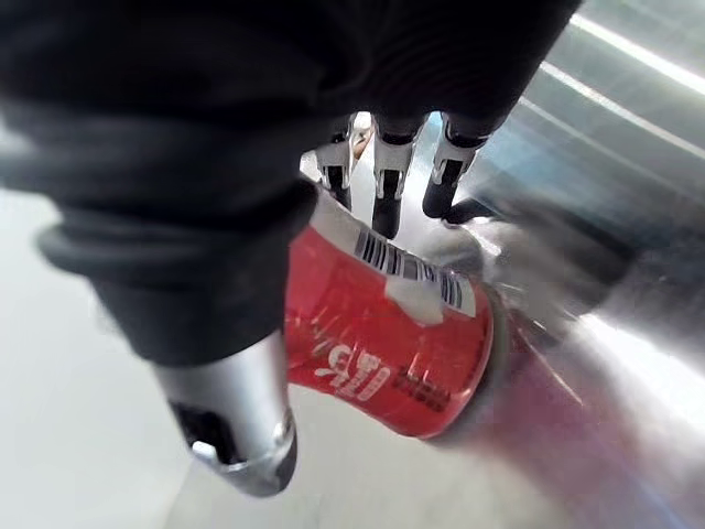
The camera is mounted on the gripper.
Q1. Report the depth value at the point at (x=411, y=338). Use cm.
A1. 13.9 cm

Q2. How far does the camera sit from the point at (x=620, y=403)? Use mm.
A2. 145 mm

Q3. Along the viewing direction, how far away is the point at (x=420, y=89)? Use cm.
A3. 7.2 cm

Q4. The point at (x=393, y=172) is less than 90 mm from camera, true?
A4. no

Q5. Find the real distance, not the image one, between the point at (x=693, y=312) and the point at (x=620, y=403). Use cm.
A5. 4.9 cm

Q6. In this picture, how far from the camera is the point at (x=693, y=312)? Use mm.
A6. 137 mm

